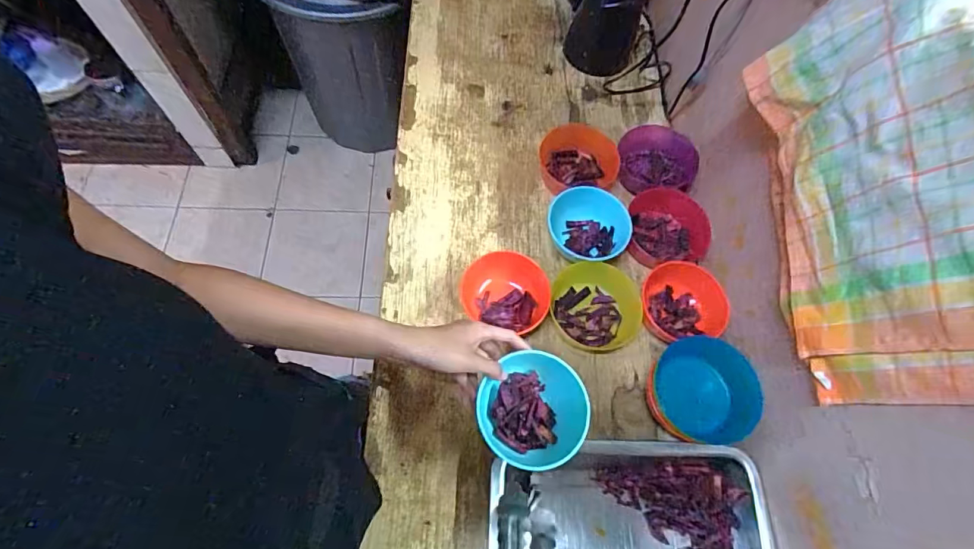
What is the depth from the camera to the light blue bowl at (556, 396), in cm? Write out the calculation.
Edge pixels: (535, 349), (535, 472)
Actual size parallel to the image plane ≈ 12.7 cm
Apparent size = 472 − 349 = 123 px
Focal length ≈ 470 px
Distance from the camera = focal length × actual size / apparent size = 470 × 12.7 / 123 = 48.5 cm
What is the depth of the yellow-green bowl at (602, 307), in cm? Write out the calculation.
Edge pixels: (550, 307), (642, 307)
Actual size parallel to the image plane ≈ 11.8 cm
Apparent size = 642 − 550 = 92 px
Distance from the camera = focal length × actual size / apparent size = 470 × 11.8 / 92 = 60.3 cm
